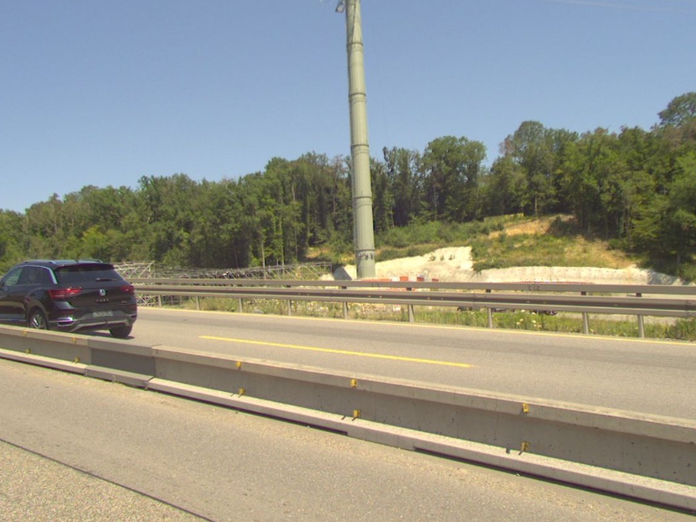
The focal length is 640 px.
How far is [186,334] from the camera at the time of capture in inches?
508

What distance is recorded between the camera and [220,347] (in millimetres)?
10798

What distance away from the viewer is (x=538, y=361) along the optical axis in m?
8.78

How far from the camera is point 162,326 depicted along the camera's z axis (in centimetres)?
1106

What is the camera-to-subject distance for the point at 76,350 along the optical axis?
27.9ft

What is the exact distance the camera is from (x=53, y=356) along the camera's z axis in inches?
353

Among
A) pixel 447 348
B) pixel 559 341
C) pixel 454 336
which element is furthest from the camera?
pixel 454 336

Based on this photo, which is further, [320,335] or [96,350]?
[320,335]

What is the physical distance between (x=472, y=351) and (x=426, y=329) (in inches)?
120

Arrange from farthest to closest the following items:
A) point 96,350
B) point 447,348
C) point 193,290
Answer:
point 193,290
point 447,348
point 96,350

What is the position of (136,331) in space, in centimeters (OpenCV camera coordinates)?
(-353, 113, 1055)

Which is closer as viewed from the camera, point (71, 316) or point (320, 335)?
point (71, 316)

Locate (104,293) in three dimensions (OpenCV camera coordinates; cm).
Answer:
(-394, 51, 1016)

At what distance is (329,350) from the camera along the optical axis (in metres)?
10.2

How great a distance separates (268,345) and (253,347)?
0.25m

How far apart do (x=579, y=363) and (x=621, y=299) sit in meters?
3.34

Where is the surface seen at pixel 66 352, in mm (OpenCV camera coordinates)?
(-3857, 1214, 8631)

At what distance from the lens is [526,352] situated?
379 inches

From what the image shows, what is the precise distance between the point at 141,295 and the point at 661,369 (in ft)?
25.7

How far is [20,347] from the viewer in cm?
958

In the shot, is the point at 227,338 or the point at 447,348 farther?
the point at 227,338

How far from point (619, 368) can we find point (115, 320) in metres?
7.43

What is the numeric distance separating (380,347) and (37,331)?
6.06m
